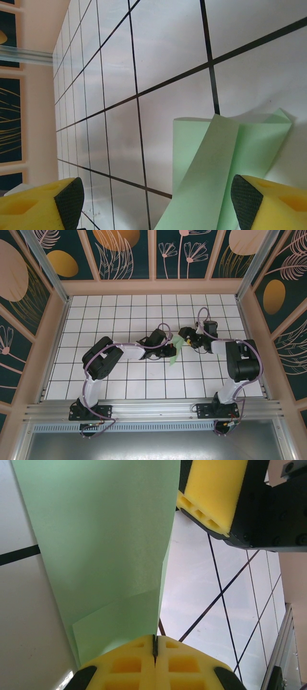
**The gripper tips — how far from the folded sheet at (216, 163) in m?**
Approximately 0.041 m.

